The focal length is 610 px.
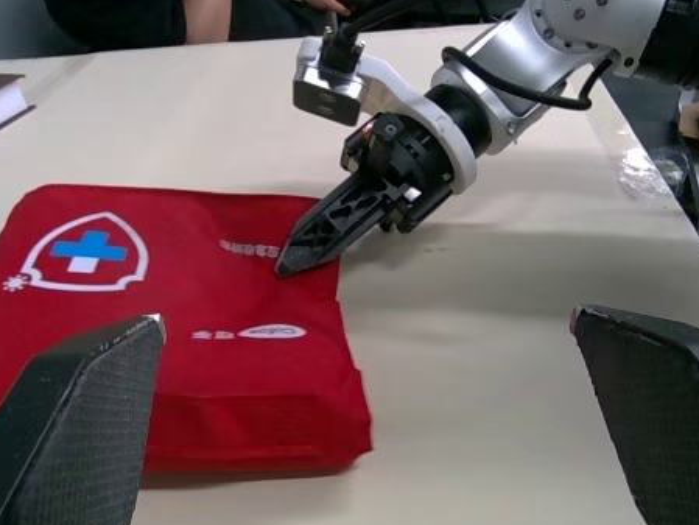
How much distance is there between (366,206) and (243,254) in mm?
74

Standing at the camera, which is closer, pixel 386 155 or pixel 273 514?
pixel 273 514

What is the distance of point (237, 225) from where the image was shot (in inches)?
14.16

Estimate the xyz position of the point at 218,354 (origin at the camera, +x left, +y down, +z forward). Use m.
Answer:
(0.056, 0.039, 0.258)

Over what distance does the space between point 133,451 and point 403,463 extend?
182 mm

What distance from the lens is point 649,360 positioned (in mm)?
83

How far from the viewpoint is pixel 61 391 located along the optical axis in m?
0.066

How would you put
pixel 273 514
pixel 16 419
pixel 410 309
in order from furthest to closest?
1. pixel 410 309
2. pixel 273 514
3. pixel 16 419

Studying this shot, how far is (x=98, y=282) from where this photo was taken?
28.5cm

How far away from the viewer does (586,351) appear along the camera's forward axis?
104 millimetres

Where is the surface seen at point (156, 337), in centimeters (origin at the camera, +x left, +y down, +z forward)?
(3.1, 1.2, 9.7)

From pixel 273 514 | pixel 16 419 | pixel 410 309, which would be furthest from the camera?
pixel 410 309

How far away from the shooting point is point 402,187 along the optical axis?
1.106 ft

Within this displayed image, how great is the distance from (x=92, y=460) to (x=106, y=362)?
1.2 centimetres

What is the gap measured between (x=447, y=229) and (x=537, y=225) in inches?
2.12

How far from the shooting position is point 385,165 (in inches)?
13.21

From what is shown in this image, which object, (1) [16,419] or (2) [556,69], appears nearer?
(1) [16,419]

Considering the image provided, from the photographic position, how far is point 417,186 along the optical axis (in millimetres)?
335

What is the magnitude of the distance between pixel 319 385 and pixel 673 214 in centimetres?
25.0

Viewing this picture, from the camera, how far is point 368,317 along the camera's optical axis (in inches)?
12.74

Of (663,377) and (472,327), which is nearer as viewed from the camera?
(663,377)

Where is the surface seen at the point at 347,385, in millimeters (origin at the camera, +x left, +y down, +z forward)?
(1, 52, 256)

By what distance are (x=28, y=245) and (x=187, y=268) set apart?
0.258 ft
